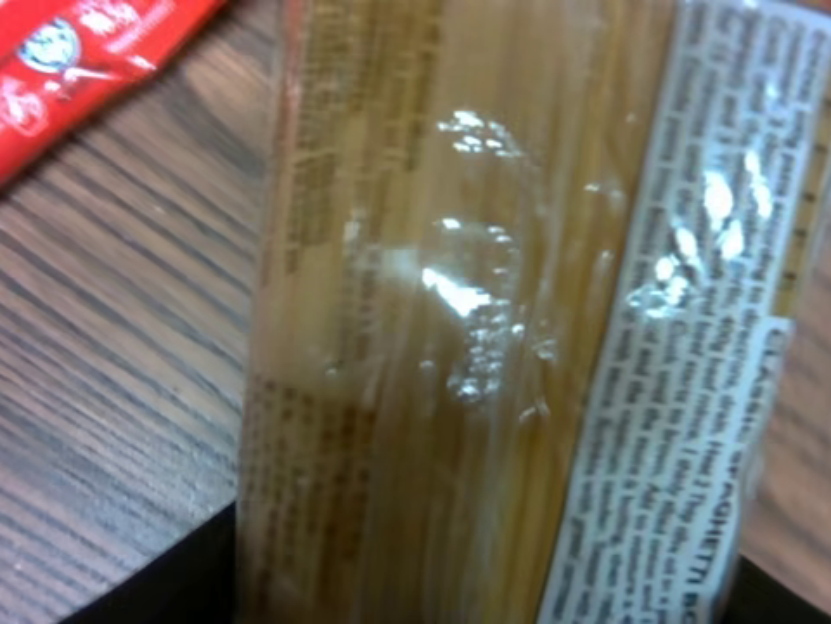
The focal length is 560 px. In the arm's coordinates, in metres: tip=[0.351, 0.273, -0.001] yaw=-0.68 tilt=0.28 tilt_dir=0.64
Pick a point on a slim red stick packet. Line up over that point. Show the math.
Slim red stick packet: pixel (104, 42)
Where the gripper would land: (455, 497)
Gap right in the picture ~ -0.051 m
Gap up in the picture ~ 0.074 m
Picture right, in the arm's axes = (cos(yaw), sin(yaw)) = (cos(-0.68), sin(-0.68)) = (0.778, -0.629)
Picture up, in the arm's axes = (-sin(yaw), cos(yaw)) = (0.629, 0.778)
Move = gap right * picture right + gap up * picture up = -0.051 * (0.778, -0.629) + 0.074 * (0.629, 0.778) = (0.007, 0.090) m
New position = tip + move = (0.351, 0.273) + (0.007, 0.090) = (0.358, 0.363) m
Distance to move = sqrt(0.007**2 + 0.090**2) = 0.090 m
Lined up before moving (within 0.02 m)? 0.090 >= 0.02, so no
